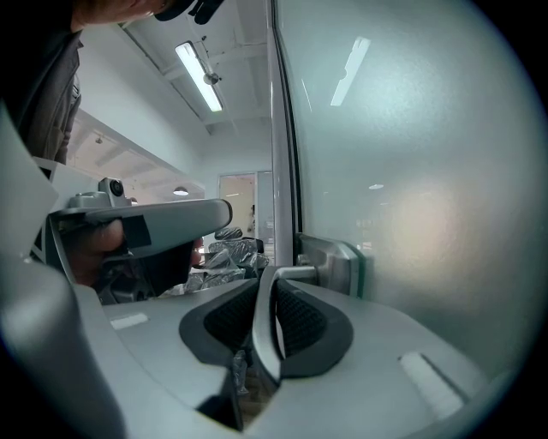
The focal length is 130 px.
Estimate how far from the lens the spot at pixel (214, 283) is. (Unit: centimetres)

99.3 centimetres

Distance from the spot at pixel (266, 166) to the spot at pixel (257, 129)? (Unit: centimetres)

119.4 centimetres

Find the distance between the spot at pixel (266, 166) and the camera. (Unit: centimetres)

325.2 centimetres

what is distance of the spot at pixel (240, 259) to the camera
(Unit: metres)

1.563 metres

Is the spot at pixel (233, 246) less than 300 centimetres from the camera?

Yes

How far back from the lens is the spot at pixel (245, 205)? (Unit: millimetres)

3428 millimetres

